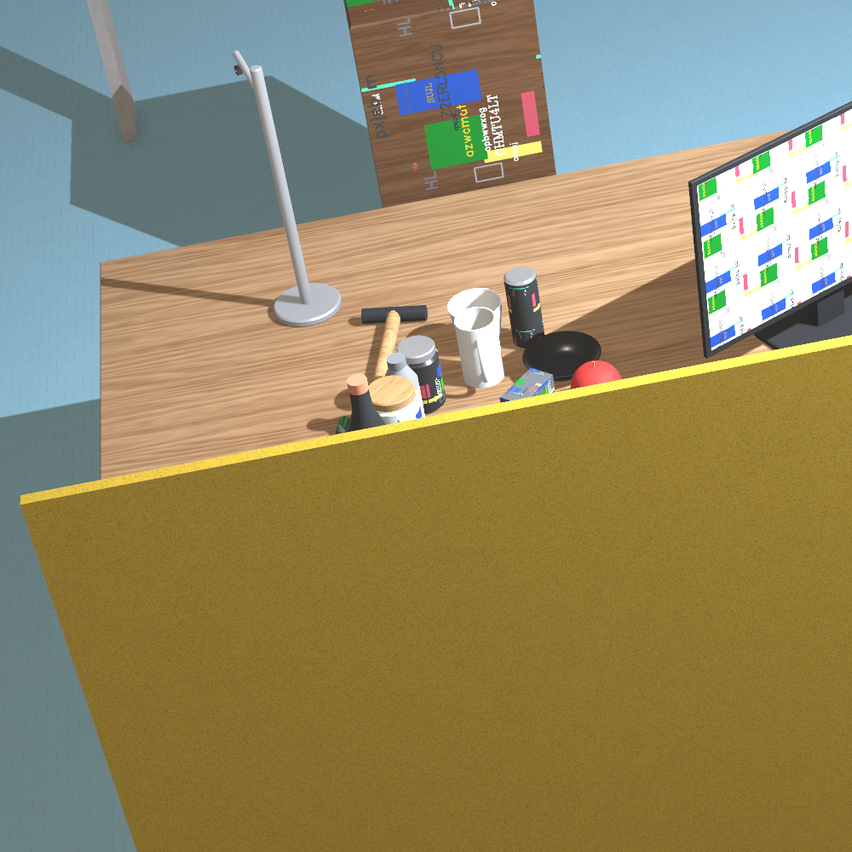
How far does the camera sit from the bowl located at x=561, y=354 (metres)? Leave out the unit. 3.60
Find the distance between the spot at pixel x=388, y=325 and the camera. Answer in metres. Leave out the unit. 3.71
Depth of the jar located at x=425, y=370 from the viewer (metres)? Leave out the unit. 3.48
how far apart the spot at pixel x=503, y=181 and the bowl located at x=561, y=354
Answer in metres. Leave out the unit. 1.11
Distance of the hammer located at x=390, y=329 from the lens (metres)? Leave out the unit. 3.70
When you look at this picture and think about how far things are from the camera, which would you say is nearer, the spot at pixel x=741, y=303 or the spot at pixel x=522, y=118? spot at pixel x=741, y=303
Which of the mug located at x=479, y=347 and the spot at pixel x=827, y=503 is at the front, depth-wise? spot at pixel x=827, y=503
